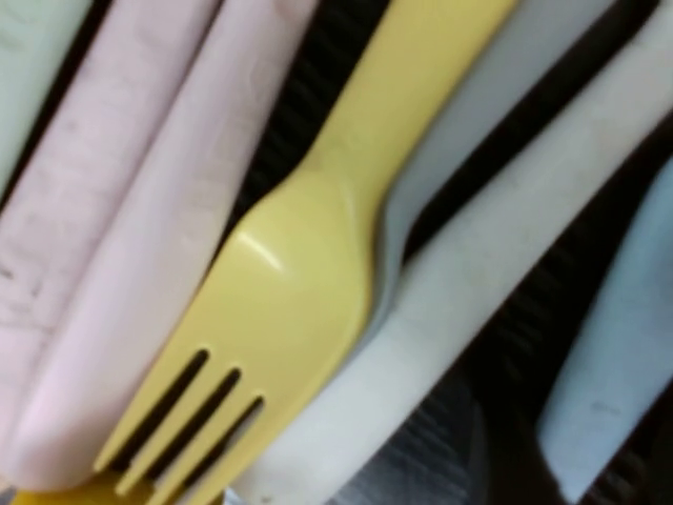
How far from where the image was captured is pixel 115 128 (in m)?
0.091

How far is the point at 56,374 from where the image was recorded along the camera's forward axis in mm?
98

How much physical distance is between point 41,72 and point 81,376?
0.045 metres

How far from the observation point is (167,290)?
0.100 meters

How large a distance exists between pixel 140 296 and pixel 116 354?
0.011m

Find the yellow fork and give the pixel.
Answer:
(274, 317)

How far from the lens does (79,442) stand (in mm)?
105

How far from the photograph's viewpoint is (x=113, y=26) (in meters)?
0.087

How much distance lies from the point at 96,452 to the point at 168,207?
0.046m

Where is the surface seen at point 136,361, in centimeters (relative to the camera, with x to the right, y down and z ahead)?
(-3.2, 1.5, 10.3)

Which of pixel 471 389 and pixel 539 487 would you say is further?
pixel 471 389

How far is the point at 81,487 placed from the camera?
0.366ft

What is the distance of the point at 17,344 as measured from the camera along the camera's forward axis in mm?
99

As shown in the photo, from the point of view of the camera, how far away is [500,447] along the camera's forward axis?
9.5cm

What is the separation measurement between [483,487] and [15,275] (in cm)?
7.4

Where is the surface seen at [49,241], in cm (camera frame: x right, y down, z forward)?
(-4.2, -0.4, 9.5)
